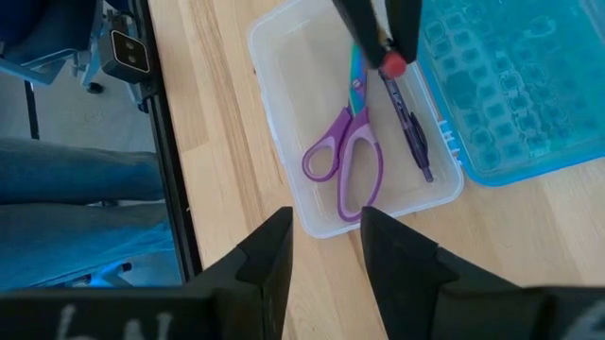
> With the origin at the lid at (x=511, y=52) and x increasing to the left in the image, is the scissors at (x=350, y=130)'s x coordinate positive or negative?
Positive.
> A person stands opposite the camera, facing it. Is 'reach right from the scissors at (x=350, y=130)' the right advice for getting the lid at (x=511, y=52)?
No.
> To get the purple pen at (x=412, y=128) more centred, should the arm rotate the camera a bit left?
No.
